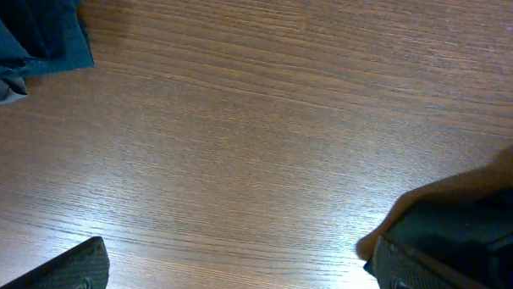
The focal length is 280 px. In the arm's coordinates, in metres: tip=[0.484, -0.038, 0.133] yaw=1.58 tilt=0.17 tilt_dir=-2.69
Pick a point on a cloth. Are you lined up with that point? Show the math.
Cloth: at (28, 32)
Spot straight below the gripper: (254, 143)
Gap right in the image: about -0.145 m
Gap up in the image: about 0.080 m
Image right, in the arm's axes = (cos(yaw), sin(yaw)) = (cos(1.58), sin(1.58)) = (-0.009, 1.000)
Image up, in the arm's axes = (-sin(yaw), cos(yaw)) = (-1.000, -0.009)
Move = gap right * image right + gap up * image up = -0.145 * (-0.009, 1.000) + 0.080 * (-1.000, -0.009) = (-0.079, -0.146) m
Target = tip + move = (0.484, -0.038) + (-0.079, -0.146) = (0.405, -0.184) m
Distance to move = sqrt((-0.079)^2 + (-0.146)^2) = 0.166 m
Lined up (within 0.02 m)? 0.166 >= 0.02, so no
